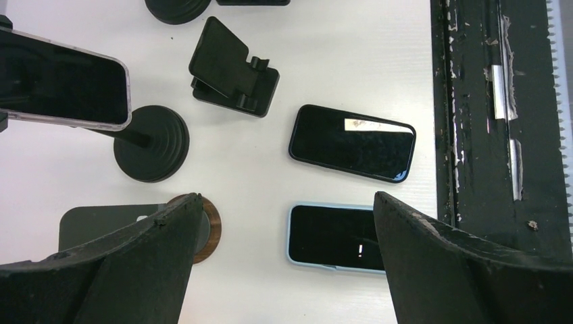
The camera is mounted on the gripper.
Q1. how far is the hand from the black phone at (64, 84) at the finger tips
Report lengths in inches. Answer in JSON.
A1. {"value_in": 9}

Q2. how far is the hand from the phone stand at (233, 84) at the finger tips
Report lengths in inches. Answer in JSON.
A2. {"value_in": 10}

